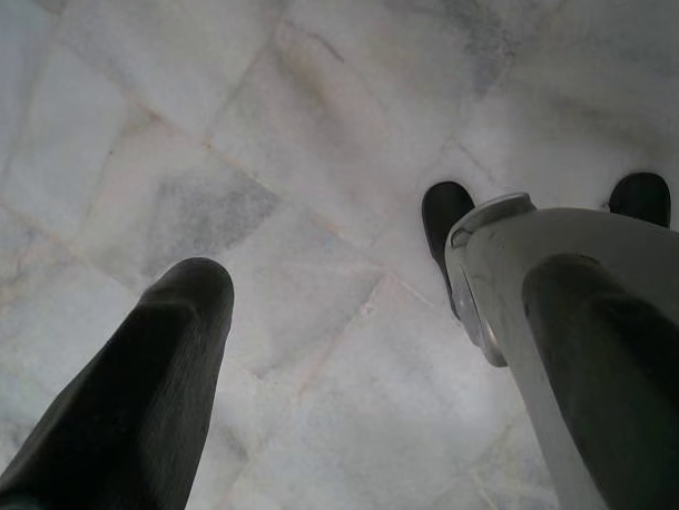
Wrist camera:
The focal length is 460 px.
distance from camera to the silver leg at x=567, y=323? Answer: 81 millimetres.
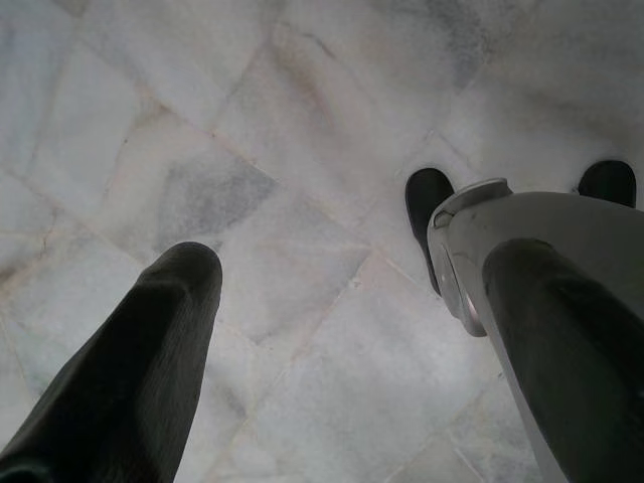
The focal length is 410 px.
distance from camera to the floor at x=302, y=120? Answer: 579 millimetres.
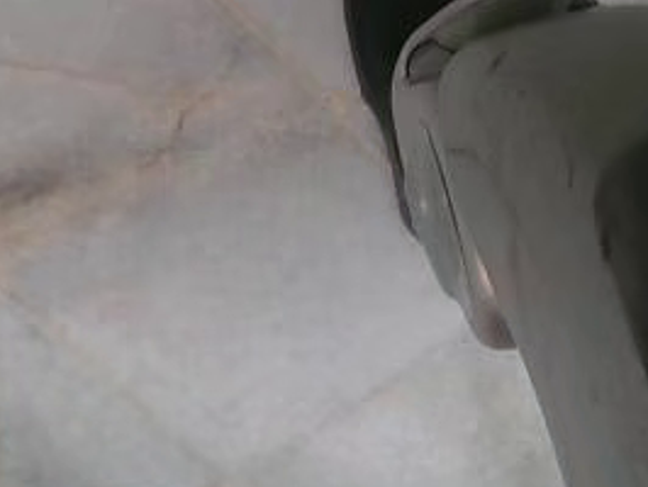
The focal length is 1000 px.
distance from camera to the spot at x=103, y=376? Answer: 616 millimetres.
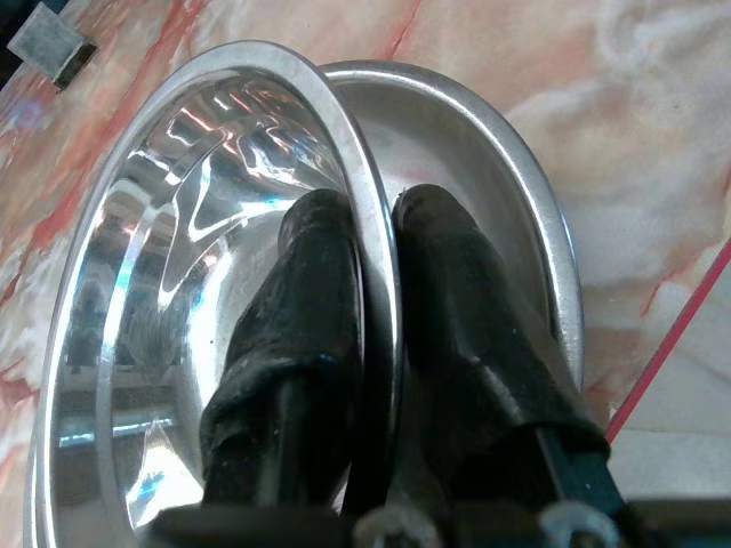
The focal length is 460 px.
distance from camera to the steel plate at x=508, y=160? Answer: 103 millimetres.
